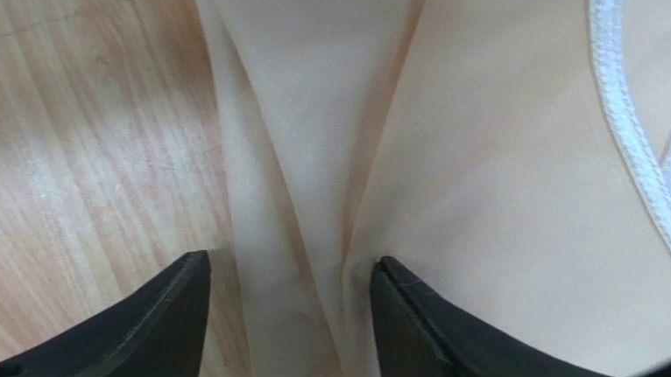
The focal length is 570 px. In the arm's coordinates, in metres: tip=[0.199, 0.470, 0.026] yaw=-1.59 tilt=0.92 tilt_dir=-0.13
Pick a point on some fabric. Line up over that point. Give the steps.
Fabric: at (468, 152)
Spot straight below the gripper: (286, 267)
Error right in the picture ≈ 0.050 m
Error up in the picture ≈ 0.032 m
Picture right, in the arm's axes = (cos(yaw), sin(yaw)) = (cos(-1.59), sin(-1.59)) = (-0.019, -1.000)
Picture up, in the arm's axes = (-sin(yaw), cos(yaw)) = (1.000, -0.019)
Move = error right * picture right + error up * picture up = 0.050 * (-0.019, -1.000) + 0.032 * (1.000, -0.019) = (0.031, -0.051) m
New position = tip + move = (0.199, 0.470) + (0.031, -0.051) = (0.230, 0.419) m
Length of the move = sqrt(0.031^2 + (-0.051)^2) = 0.060 m
Lined up already (within 0.02 m)? 0.060 >= 0.02, so no
